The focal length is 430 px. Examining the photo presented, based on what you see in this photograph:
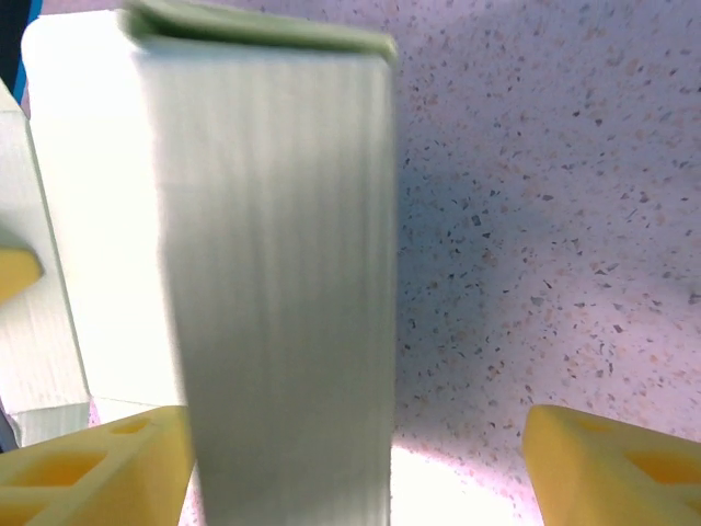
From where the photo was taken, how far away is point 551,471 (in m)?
0.082

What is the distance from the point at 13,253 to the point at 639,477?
235mm

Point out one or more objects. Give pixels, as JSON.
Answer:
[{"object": "upright box panel", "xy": [285, 285]}]

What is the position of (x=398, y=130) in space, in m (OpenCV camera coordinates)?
(0.022, -0.065, 0.203)

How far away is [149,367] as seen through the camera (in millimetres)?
203

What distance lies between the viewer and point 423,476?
0.181 m

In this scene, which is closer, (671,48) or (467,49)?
(671,48)

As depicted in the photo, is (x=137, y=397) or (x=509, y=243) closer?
(x=509, y=243)

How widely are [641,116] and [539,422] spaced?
119mm

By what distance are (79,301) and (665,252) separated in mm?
244

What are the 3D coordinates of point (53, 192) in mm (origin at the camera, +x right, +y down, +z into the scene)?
(-134, -34, 191)

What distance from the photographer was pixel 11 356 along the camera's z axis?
20.6 centimetres

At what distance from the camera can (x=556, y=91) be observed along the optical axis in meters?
0.163

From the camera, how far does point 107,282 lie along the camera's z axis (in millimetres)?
196

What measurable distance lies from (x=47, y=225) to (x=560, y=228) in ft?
0.727

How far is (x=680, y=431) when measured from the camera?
133 mm

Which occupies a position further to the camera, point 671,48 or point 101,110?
point 101,110

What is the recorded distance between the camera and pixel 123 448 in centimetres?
7.1
